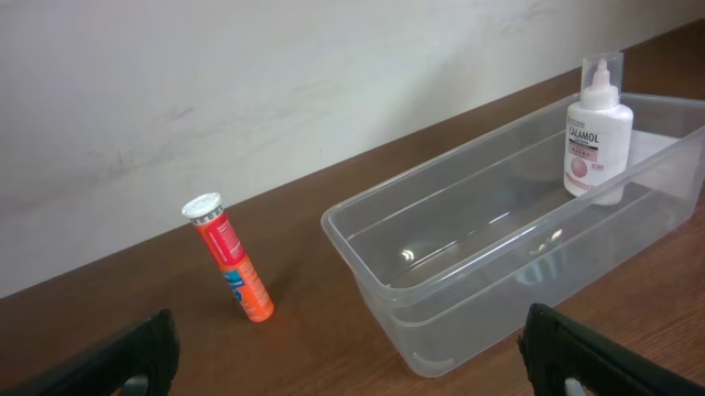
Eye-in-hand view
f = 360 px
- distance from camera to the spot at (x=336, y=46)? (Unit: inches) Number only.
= 22.3
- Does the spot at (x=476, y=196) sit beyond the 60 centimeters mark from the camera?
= No
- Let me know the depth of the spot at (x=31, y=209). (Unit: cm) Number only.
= 52.1
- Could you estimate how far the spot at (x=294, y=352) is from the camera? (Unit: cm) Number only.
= 31.1
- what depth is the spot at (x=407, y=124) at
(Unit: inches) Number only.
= 26.0
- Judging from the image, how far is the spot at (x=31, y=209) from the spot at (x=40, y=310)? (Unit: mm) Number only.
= 148
